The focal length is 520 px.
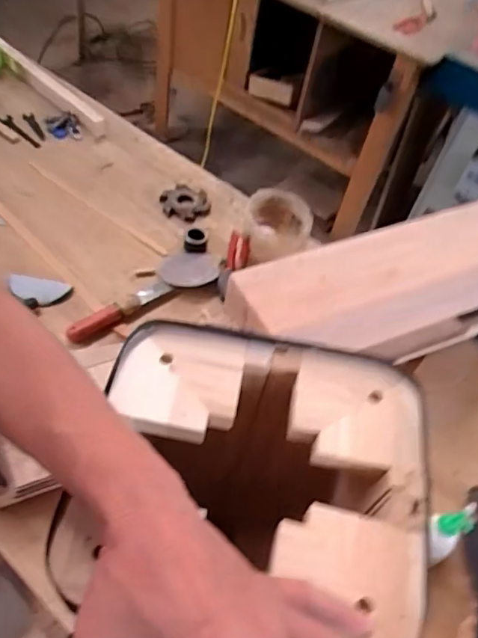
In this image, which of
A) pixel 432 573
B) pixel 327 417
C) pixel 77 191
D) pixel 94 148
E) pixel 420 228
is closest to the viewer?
pixel 327 417

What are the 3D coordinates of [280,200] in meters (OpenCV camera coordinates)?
(0.066, -0.196, 0.977)

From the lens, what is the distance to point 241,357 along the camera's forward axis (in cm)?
42.6

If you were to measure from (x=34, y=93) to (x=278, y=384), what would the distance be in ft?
3.494

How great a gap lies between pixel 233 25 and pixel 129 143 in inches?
43.01

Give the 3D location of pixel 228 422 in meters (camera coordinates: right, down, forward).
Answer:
(-0.009, 0.081, 0.395)

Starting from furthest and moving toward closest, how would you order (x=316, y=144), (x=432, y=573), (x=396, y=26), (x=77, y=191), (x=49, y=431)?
(x=316, y=144), (x=396, y=26), (x=77, y=191), (x=432, y=573), (x=49, y=431)

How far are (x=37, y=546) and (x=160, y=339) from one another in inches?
15.04

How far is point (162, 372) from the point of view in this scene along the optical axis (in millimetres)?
409

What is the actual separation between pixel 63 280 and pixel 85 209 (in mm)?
196

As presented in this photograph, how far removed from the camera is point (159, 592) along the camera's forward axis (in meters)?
0.244

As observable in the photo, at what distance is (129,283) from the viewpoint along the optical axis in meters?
0.963

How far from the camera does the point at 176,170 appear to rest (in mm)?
1198

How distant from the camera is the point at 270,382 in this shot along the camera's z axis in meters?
0.445

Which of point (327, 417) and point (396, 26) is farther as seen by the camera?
point (396, 26)

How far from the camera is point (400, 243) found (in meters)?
0.825

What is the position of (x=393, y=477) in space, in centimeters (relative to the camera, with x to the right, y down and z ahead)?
(11.0, 11.6, 37.6)

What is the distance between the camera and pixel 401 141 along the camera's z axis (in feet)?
6.726

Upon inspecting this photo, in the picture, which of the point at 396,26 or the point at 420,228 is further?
the point at 396,26

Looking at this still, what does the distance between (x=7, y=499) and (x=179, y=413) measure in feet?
1.289

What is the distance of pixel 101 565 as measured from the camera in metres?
0.258

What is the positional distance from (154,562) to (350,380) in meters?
0.231

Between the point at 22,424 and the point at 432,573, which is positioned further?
the point at 432,573
